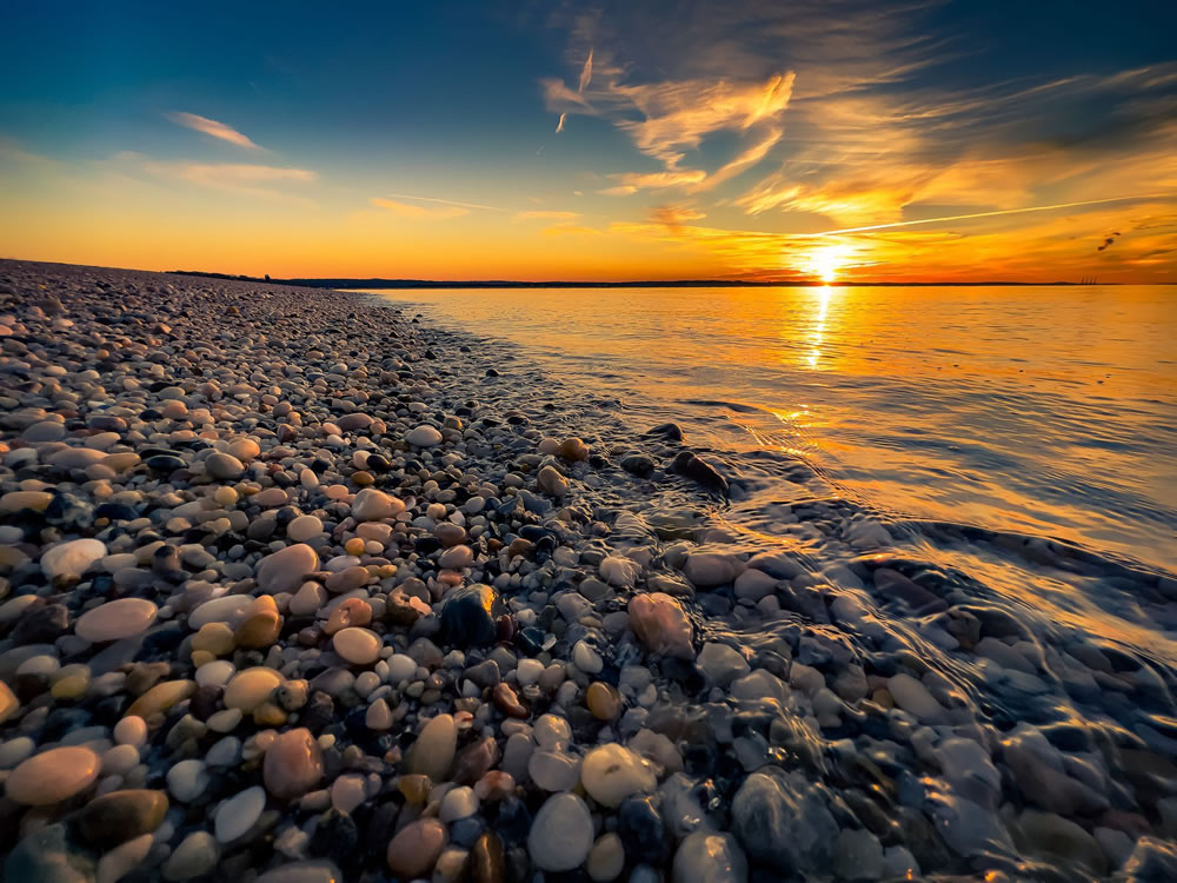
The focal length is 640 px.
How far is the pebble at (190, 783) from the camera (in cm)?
35.7
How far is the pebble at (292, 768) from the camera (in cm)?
36.9
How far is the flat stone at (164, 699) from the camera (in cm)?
39.3
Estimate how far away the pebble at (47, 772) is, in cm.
34.1
